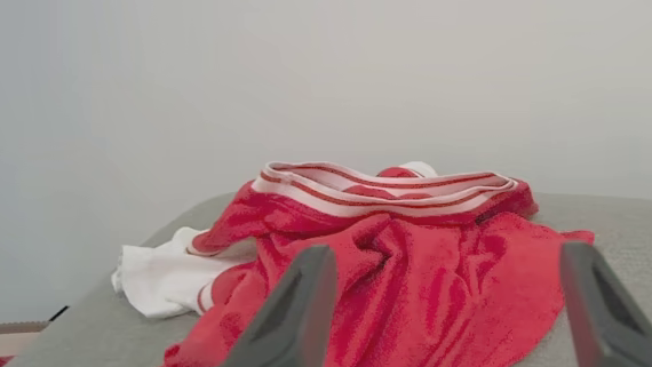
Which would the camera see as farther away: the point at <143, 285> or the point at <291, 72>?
The point at <291, 72>.
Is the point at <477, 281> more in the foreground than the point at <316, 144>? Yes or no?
Yes.
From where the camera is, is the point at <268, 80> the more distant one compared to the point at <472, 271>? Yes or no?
Yes.
